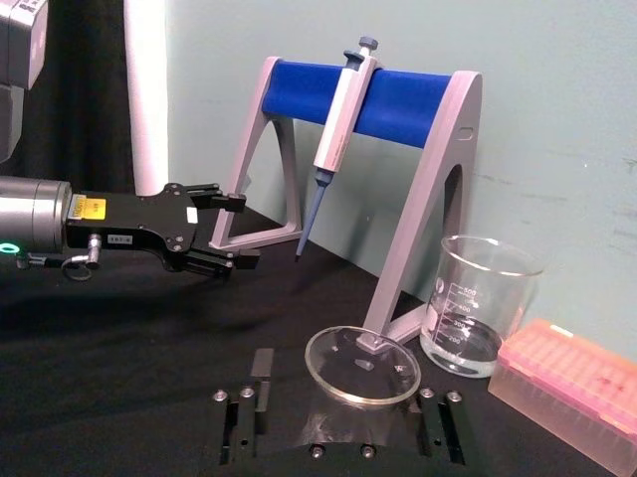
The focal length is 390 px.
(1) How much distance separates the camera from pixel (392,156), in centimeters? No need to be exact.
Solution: 51 cm
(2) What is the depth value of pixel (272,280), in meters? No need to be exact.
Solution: 0.51 m
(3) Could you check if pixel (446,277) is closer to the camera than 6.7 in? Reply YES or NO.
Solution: NO
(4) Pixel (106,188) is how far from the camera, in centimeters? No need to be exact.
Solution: 95 cm
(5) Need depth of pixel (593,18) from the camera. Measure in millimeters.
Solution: 335 mm
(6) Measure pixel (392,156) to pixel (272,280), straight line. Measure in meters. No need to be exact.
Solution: 0.23 m
